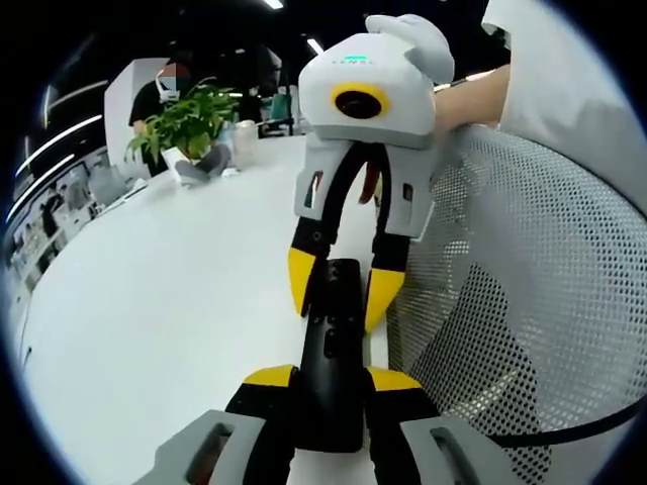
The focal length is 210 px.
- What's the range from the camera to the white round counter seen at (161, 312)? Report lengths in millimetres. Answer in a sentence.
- From where the picture was taken, the white round counter seen at (161, 312) is about 154 mm away.
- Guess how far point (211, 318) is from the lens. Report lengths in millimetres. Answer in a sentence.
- Point (211, 318) has a depth from the camera of 155 mm.
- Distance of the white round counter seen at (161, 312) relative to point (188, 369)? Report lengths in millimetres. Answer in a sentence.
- The 3D distance between point (188, 369) and the white round counter seen at (161, 312) comes to 78 mm.
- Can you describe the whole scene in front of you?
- Two grippers with yellow tips are holding a black object over a white table, with a mesh basket on the right. A leafy green plant stands toward the back of the table, and a person is behind it. The background is a dark-ceilinged indoor space with bright strip lights.
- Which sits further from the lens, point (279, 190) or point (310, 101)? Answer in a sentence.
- Between point (310, 101) and point (279, 190), the one lying at greater depth is point (279, 190).
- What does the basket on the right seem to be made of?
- It seems to be made of metal mesh.
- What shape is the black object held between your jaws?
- It is long and narrow, like a slim bar.
